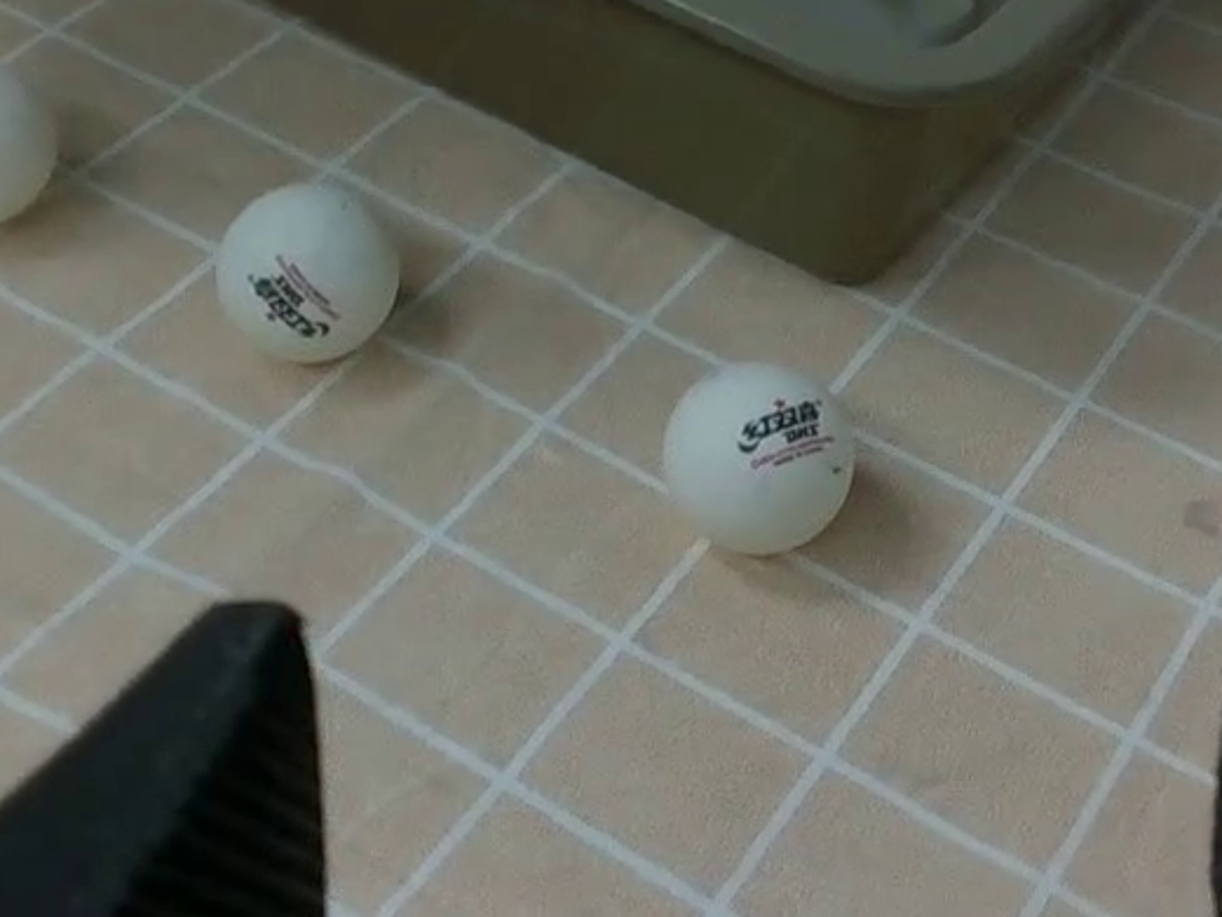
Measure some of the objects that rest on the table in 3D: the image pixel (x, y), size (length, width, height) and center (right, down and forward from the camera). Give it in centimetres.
white ball: [761, 460], [3.9, 2.7, 3.7], [3.0, 0.5, 44.1] cm
white ball: [308, 273], [3.5, 3.1, 3.7], [-6.7, -3.6, 47.5] cm

